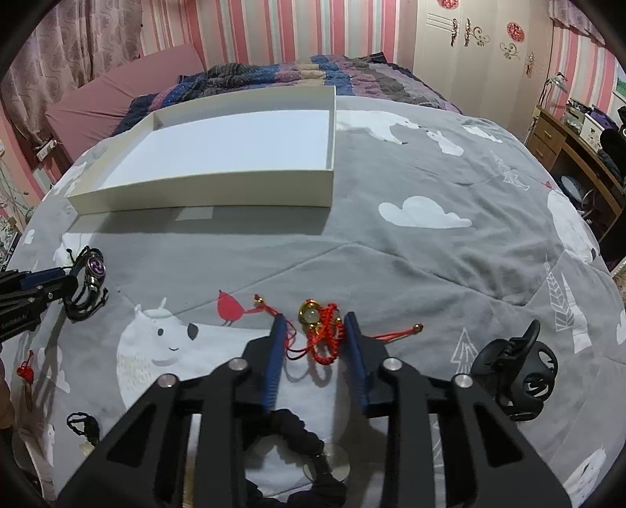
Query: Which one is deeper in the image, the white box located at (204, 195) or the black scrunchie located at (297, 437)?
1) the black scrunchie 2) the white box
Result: 2) the white box
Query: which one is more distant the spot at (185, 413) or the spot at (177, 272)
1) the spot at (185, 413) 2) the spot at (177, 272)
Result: 2) the spot at (177, 272)
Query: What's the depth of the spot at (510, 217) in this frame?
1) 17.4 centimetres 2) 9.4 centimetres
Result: 1) 17.4 centimetres
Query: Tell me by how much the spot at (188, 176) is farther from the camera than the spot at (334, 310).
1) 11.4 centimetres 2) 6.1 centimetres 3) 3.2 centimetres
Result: 3) 3.2 centimetres
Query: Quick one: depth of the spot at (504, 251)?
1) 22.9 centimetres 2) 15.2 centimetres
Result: 2) 15.2 centimetres
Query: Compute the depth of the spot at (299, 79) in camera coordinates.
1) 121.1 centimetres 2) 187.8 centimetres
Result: 1) 121.1 centimetres
